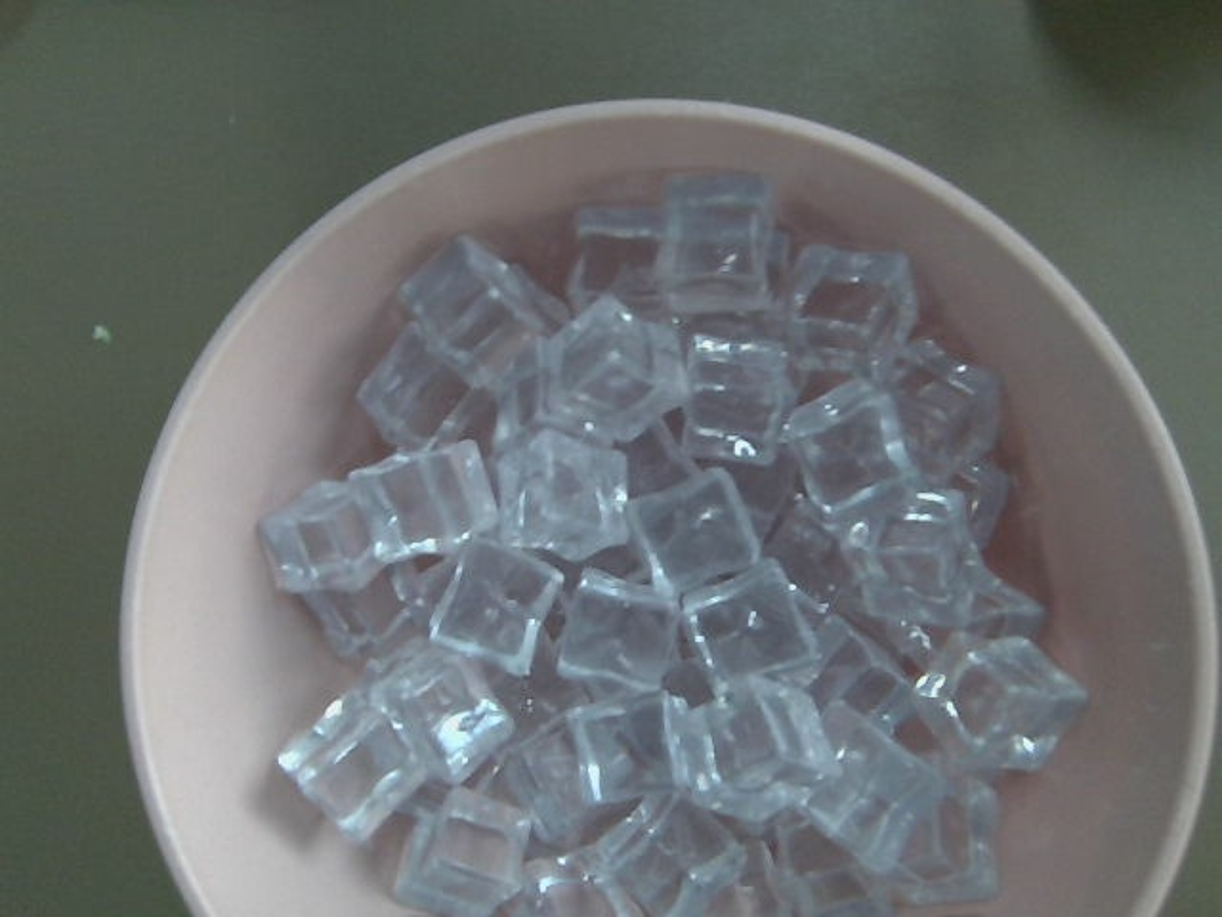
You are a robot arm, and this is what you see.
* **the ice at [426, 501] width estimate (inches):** 1
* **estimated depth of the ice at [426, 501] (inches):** 8
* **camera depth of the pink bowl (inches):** 7
